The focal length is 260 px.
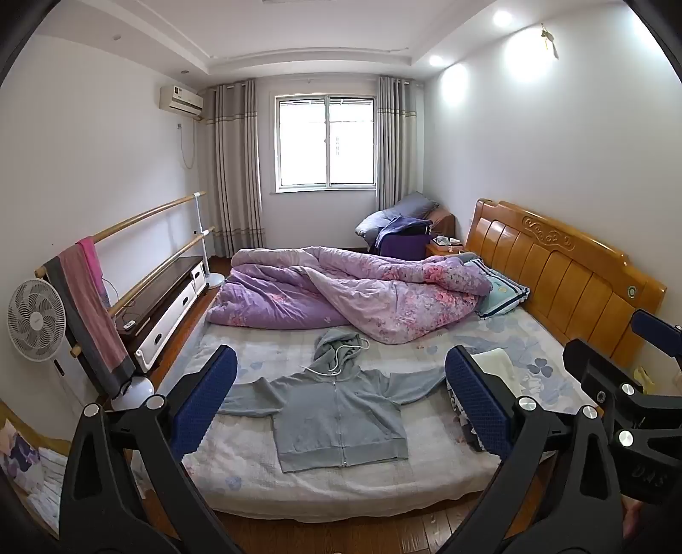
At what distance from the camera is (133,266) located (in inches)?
69.65

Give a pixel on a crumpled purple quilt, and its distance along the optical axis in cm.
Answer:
[350, 294], 135.5 cm

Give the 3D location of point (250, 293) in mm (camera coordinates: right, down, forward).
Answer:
(-531, 113, 1439)

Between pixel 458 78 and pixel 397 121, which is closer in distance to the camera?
pixel 458 78

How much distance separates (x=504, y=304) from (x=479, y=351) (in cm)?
43.5

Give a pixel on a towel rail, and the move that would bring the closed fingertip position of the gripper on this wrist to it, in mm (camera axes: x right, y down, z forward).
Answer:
[157, 269], offset (-1644, -76, 1772)

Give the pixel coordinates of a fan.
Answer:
(36, 320)

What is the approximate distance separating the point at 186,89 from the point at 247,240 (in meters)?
2.47

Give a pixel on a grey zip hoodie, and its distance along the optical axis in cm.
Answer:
(337, 418), 80.9 cm

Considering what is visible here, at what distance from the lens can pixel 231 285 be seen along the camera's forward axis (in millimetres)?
1478

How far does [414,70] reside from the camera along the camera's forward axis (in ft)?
8.67

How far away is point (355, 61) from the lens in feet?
7.87

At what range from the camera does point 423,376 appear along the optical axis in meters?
0.98

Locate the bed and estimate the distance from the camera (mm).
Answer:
(256, 473), 581 mm

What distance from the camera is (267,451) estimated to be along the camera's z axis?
662 millimetres

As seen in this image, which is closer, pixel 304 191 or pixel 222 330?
pixel 222 330

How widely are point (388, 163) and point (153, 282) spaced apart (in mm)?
3262

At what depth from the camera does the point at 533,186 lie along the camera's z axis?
1427mm

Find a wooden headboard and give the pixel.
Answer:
[567, 277]

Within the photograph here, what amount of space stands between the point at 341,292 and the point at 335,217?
251.2 centimetres

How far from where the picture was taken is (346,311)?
52.17 inches

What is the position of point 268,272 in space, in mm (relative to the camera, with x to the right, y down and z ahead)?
(-476, -11, 1639)

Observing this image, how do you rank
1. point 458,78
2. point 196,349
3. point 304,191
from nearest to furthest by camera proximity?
point 196,349, point 458,78, point 304,191
